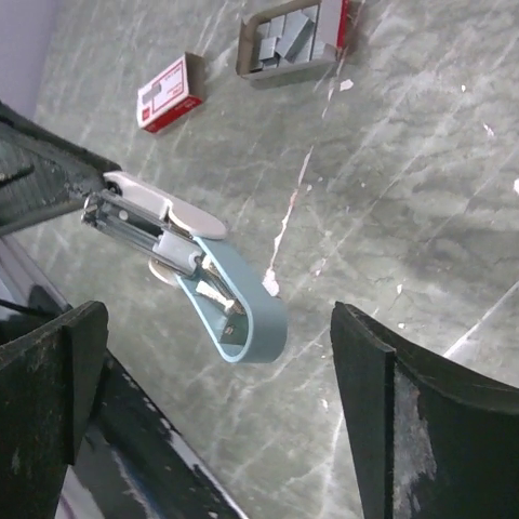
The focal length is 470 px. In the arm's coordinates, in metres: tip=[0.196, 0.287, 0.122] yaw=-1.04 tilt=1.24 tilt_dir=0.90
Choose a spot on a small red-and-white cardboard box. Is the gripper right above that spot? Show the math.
Small red-and-white cardboard box: at (169, 96)
Spot straight below the gripper: (238, 317)
Offset right in the image ≈ -0.165 m
Offset up in the image ≈ 0.186 m
Image right, in the arm's axes = (cos(yaw), sin(yaw)) = (cos(-1.04), sin(-1.04)) = (0.506, -0.862)
Image up, in the arm's axes = (-sin(yaw), cos(yaw)) = (0.862, 0.506)
Move = offset right · image right + offset up · image up = -0.165 · (0.506, -0.862) + 0.186 · (0.862, 0.506) = (0.077, 0.236) m
New position = tip + move = (0.196, 0.287) + (0.077, 0.236) = (0.273, 0.523) m
Length of the move = √(0.077² + 0.236²) = 0.248 m
Lined up (within 0.02 m)? 0.248 ≥ 0.02, so no
